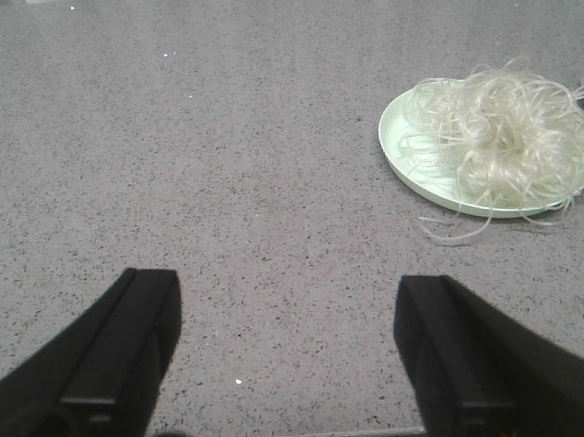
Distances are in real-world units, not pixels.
Prompt: Please give distance of the spot at [56, 224] from the spot at [229, 213]. Answer in a sentence.
Response: A straight line from the spot at [56, 224] to the spot at [229, 213] would be 0.146 m long.

Prompt: Depth ordering question: the spot at [229, 213] in front of the spot at [484, 34] relative to the camera?
Response: yes

Prompt: Please compare the spot at [563, 320] and the spot at [286, 201] and say which is nearer to the camera. Answer in a sentence.
Response: In the comparison between the spot at [563, 320] and the spot at [286, 201], the closer to the camera is the spot at [563, 320].

Prompt: Less than 0.7 m between the lens and the spot at [56, 224]?
Response: yes

Prompt: Can you tell how far the spot at [277, 225] is from the camera? Answer in a sentence.
Response: The camera is separated from the spot at [277, 225] by 0.374 m.

Prompt: Give the depth of the spot at [53, 189] relative to the camera. Answer in a sentence.
Response: The distance between the lens and the spot at [53, 189] is 0.413 m.

Prompt: Distance of the spot at [484, 34] relative to the spot at [563, 320]? Answer in a sentence.
Response: The spot at [563, 320] and the spot at [484, 34] are 0.407 m apart.

